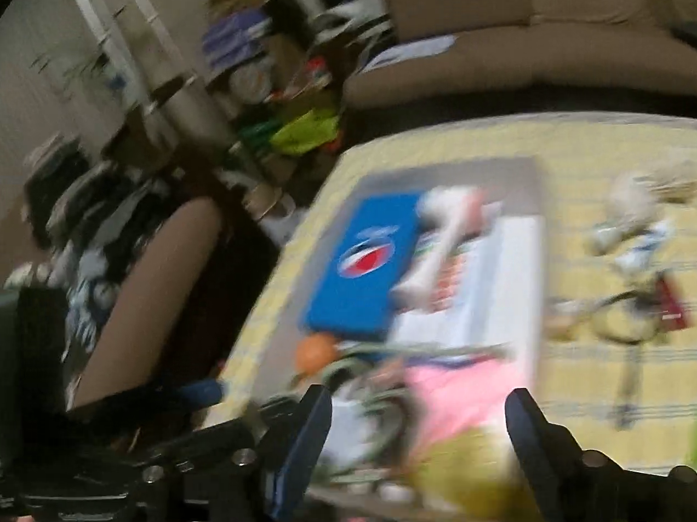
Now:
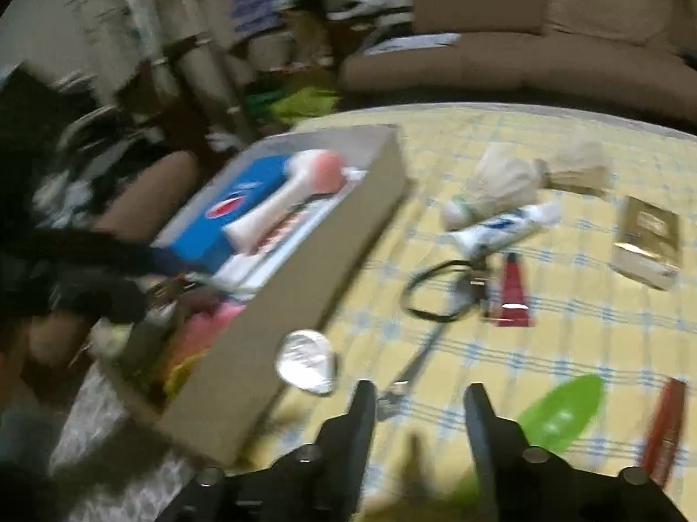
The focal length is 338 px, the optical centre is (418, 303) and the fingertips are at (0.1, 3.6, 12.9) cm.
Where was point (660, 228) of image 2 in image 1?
out of view
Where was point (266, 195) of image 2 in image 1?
[414, 241]
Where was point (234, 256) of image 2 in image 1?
[402, 315]
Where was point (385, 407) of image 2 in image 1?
[625, 417]
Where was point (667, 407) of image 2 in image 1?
out of view
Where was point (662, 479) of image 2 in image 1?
out of view
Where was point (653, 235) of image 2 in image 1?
out of view
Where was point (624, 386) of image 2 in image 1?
out of view
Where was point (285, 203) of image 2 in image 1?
[448, 248]
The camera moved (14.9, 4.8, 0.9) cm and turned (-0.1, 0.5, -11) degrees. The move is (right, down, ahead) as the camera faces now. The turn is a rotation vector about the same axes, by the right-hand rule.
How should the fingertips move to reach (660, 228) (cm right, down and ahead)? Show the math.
Match in image 1: out of view, so can't triangulate
Estimated depth ≈ 20.5 cm
Right of the camera ≈ 18.5 cm
Down from the camera ≈ -5.7 cm
Offset = (right, down, depth) - fingertips = (18.5, -5.7, 20.5) - (0.1, 3.6, 12.9) = (18.4, -9.3, 7.6) cm
Between the fingers? no
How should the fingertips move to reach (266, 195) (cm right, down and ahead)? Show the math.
Match in image 1: (414, 241)
Lens distortion: too large to triangulate
Estimated depth ≈ 29.0 cm
Right of the camera ≈ -14.7 cm
Down from the camera ≈ -10.4 cm
Offset = (right, down, depth) - fingertips = (-14.7, -10.4, 29.0) - (0.1, 3.6, 12.9) = (-14.8, -14.0, 16.1) cm
Between the fingers? no
